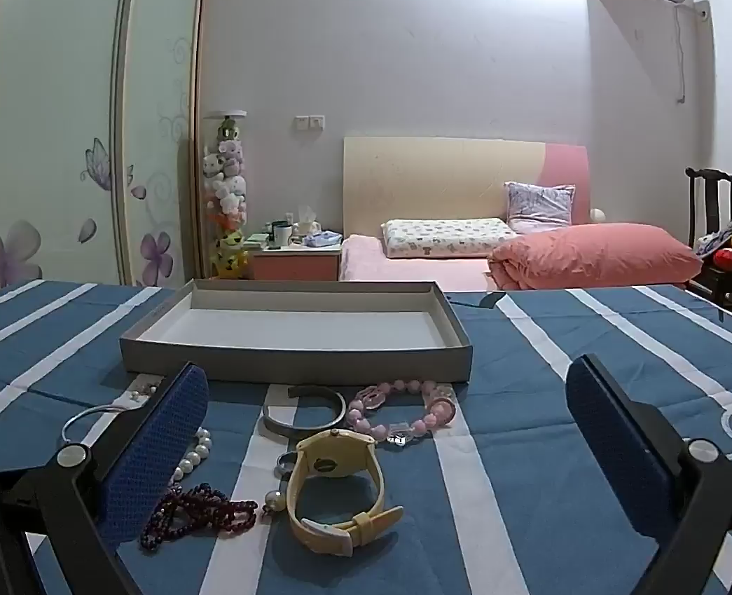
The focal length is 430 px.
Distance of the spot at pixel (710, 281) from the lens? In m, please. Around 1.84 m.
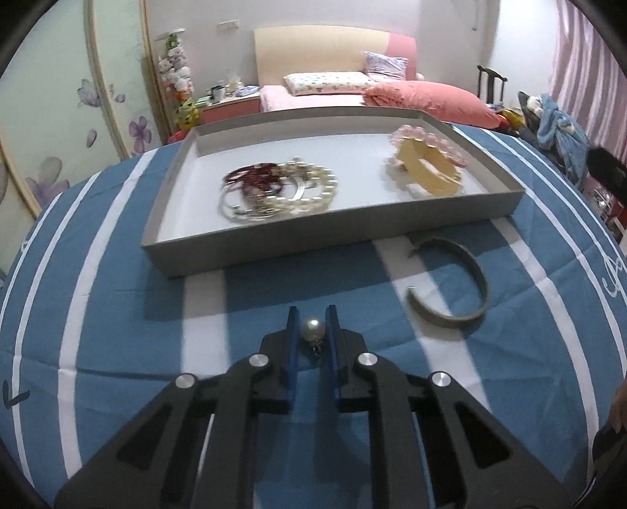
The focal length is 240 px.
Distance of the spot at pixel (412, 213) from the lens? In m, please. Around 0.15 m.
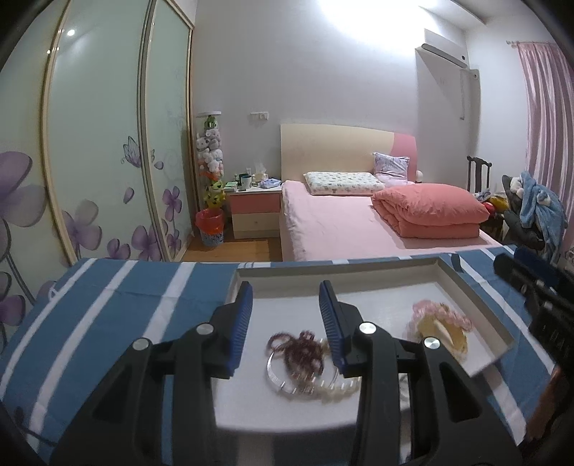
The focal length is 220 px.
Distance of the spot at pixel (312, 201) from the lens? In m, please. Around 1.58 m.
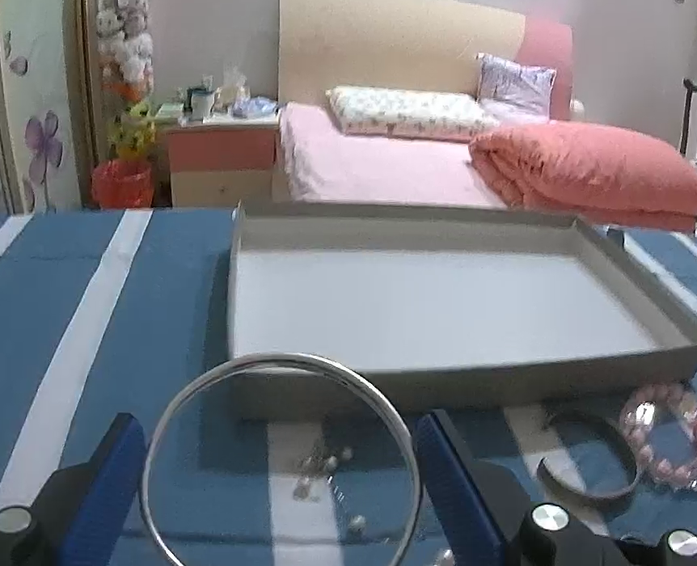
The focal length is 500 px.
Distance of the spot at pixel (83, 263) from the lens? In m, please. Around 0.36 m.
